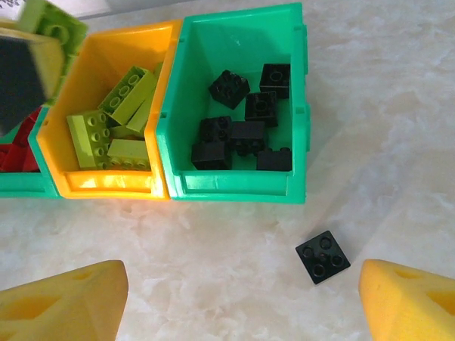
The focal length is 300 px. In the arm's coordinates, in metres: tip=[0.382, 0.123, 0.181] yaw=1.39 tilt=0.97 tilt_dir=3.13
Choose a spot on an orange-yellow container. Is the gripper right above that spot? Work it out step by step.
Orange-yellow container: at (108, 53)
Where the gripper would land: (293, 304)
Offset right in the picture ~ -0.185 m
Offset up in the picture ~ 0.263 m
Picture right, in the arm's axes = (cos(yaw), sin(yaw)) = (cos(1.39), sin(1.39)) = (0.180, 0.984)
Picture up, in the arm's axes = (-sin(yaw), cos(yaw)) = (-0.984, 0.180)
Move = offset right * picture right + offset up * picture up = -0.185 * (0.180, 0.984) + 0.263 * (-0.984, 0.180) = (-0.292, -0.135) m
Goal = tip + move = (0.382, 0.123) + (-0.292, -0.135) = (0.090, -0.012) m
Distance to move = sqrt((-0.292)**2 + (-0.135)**2) = 0.322 m
Lined up (within 0.02 m)? 0.322 >= 0.02, so no
